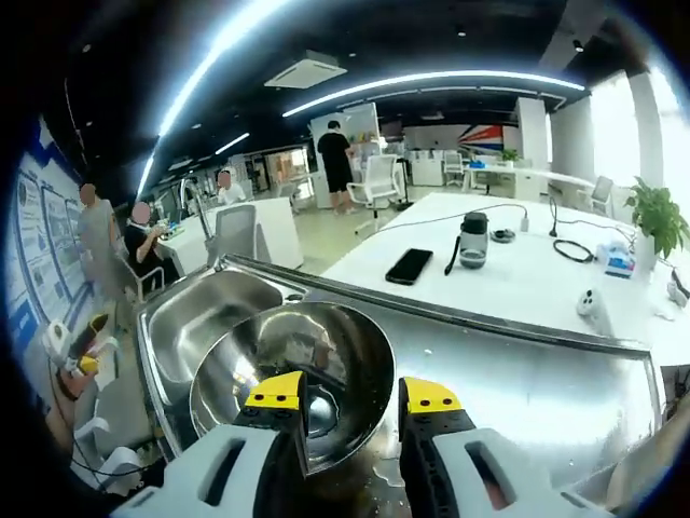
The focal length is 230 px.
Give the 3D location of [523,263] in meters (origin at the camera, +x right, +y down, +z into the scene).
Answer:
(0.446, -0.004, 0.491)

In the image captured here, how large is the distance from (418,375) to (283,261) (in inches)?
81.23

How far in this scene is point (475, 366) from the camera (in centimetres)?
23.7

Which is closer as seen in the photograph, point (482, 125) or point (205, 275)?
point (205, 275)

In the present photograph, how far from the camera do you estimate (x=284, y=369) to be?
224 mm

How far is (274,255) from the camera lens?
204.3 centimetres

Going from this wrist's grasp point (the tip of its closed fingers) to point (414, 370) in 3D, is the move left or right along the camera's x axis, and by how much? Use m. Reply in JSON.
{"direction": "right", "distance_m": 0.061}

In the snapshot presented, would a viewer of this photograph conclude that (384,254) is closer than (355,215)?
Yes

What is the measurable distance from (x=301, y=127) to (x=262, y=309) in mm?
5504

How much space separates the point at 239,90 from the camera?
2.509 metres

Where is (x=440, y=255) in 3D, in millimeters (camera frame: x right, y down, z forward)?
(231, -27, 598)

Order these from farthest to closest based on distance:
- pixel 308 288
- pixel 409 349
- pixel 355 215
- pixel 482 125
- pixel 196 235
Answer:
1. pixel 482 125
2. pixel 355 215
3. pixel 196 235
4. pixel 308 288
5. pixel 409 349

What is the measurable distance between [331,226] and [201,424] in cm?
344.5

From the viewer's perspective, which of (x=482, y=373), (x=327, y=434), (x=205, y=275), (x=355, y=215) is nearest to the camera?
(x=327, y=434)

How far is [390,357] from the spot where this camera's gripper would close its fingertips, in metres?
0.056

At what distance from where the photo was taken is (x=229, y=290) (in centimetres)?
64.8

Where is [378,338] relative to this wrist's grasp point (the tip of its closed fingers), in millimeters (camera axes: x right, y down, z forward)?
(9, 10, 70)

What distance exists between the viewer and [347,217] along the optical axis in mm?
3739

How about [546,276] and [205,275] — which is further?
[205,275]

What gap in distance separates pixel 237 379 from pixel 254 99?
4613mm

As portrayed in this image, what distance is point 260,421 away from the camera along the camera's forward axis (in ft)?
0.201

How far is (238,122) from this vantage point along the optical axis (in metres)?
3.828

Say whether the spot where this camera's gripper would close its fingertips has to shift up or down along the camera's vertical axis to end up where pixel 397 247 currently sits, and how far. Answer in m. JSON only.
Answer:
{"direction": "up", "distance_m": 0.108}

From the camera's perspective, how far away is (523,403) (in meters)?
0.169

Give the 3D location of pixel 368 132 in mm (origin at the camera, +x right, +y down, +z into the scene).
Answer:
(231, -2580, 3890)

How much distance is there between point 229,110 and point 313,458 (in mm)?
4899

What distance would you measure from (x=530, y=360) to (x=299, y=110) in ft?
17.927
